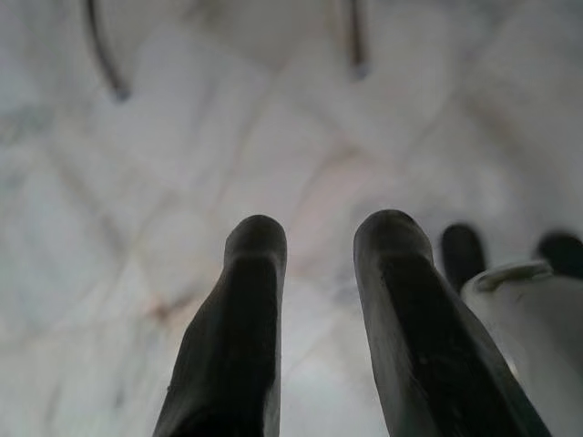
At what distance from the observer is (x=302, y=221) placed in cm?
62.6

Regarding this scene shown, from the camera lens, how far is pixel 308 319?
62.8cm

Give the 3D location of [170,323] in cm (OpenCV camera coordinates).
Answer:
(-22.2, 19.0, 68.6)

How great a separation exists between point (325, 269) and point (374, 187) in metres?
0.155

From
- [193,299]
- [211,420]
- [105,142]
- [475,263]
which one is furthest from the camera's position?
[105,142]

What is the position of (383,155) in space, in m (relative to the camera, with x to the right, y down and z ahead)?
(0.143, -0.101, 0.598)

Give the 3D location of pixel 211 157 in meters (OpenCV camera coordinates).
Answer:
(-0.143, -0.109, 0.665)

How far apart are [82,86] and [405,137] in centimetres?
64.3

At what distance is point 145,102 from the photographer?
0.728 meters

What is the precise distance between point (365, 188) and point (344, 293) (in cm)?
17.3

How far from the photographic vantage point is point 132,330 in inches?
27.93

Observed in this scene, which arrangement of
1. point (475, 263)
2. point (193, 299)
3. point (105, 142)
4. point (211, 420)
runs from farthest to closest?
point (105, 142) → point (193, 299) → point (475, 263) → point (211, 420)

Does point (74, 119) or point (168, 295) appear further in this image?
point (74, 119)

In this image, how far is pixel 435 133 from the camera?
58.4 cm

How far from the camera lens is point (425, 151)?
0.587 metres

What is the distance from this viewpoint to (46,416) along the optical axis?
76.7 centimetres

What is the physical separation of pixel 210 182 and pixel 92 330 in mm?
380

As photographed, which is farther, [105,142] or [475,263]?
[105,142]

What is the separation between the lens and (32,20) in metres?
0.792

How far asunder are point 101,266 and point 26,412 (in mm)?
354

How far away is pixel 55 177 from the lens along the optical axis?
0.770 meters

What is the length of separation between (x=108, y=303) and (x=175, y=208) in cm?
23.3
